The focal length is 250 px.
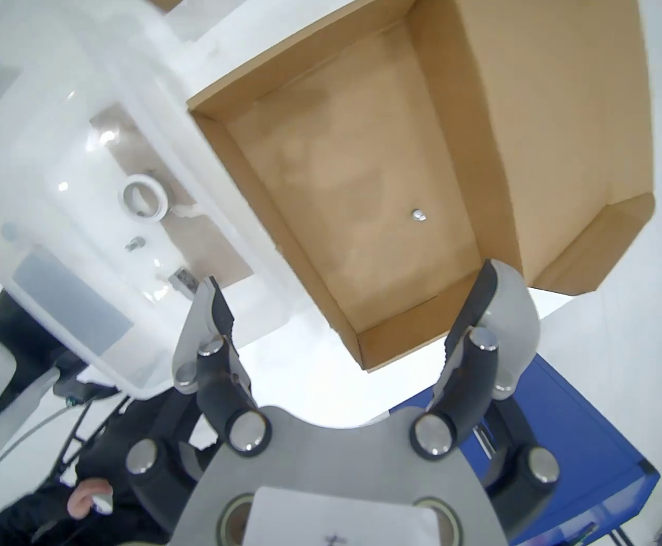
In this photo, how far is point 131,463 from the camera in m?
0.065

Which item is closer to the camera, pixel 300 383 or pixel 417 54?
pixel 417 54

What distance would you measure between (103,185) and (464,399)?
13.94 inches

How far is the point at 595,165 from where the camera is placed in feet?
0.892

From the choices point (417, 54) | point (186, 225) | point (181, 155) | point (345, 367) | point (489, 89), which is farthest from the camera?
point (345, 367)

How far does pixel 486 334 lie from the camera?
7.9cm

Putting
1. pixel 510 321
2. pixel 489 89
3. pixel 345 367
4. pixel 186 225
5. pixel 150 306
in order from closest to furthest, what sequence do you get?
pixel 510 321, pixel 489 89, pixel 186 225, pixel 150 306, pixel 345 367

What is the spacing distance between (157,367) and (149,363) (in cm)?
1.1

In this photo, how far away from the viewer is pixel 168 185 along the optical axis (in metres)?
0.259

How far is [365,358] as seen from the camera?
317 millimetres

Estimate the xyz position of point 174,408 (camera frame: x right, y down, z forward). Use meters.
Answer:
(-0.051, 0.044, 0.082)

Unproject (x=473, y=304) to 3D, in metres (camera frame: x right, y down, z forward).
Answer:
(0.055, 0.012, 0.093)

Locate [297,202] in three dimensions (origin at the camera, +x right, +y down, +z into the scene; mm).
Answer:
(-33, -78, 273)

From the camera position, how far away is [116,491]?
2.398 ft

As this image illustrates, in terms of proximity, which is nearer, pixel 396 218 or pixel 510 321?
pixel 510 321

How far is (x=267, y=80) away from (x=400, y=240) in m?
0.216

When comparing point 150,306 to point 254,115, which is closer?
point 254,115

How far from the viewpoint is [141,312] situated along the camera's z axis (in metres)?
0.318

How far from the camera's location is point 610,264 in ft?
0.845

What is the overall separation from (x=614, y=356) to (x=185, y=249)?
2600 millimetres

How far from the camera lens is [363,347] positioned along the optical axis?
333 millimetres

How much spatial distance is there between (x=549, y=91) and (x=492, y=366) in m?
0.296

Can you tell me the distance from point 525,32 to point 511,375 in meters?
0.286
